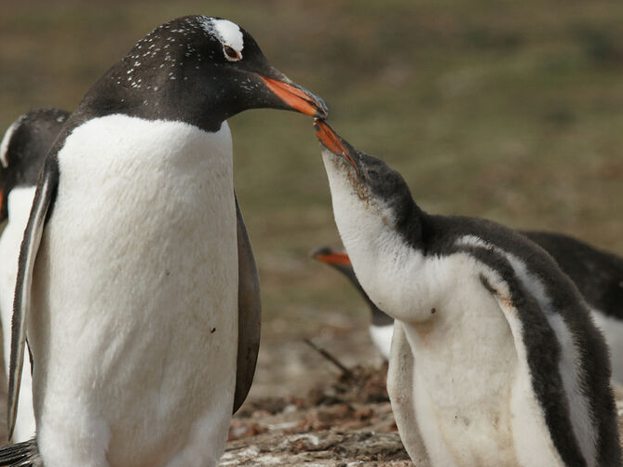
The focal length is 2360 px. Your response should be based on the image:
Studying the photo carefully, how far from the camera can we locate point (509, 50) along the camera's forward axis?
43.6 meters

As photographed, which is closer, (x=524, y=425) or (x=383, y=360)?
(x=524, y=425)

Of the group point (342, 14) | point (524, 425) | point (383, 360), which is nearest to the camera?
point (524, 425)

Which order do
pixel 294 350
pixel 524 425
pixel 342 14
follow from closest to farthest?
1. pixel 524 425
2. pixel 294 350
3. pixel 342 14

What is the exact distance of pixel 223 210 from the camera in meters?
7.79

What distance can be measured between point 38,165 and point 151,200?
3482 millimetres

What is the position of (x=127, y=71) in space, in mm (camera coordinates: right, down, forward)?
(-613, -541, 7864)

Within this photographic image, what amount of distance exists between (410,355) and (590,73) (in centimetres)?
3280

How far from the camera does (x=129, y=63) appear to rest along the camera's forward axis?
789 cm

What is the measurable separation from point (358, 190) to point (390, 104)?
3130cm

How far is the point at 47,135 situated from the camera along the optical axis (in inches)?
441

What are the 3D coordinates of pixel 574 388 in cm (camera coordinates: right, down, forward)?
(82, 48, 732)

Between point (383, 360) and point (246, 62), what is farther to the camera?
point (383, 360)

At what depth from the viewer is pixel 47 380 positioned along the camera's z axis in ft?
25.7

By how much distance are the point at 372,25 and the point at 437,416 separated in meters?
38.3

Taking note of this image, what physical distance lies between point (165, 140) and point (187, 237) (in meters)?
0.36

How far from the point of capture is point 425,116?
122 feet

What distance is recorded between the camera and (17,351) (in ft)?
26.0

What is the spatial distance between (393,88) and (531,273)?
33.2 meters

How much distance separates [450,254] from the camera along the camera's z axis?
733cm

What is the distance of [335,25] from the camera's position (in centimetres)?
4538

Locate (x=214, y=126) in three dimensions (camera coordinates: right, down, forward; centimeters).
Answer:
(-31, -35, 765)
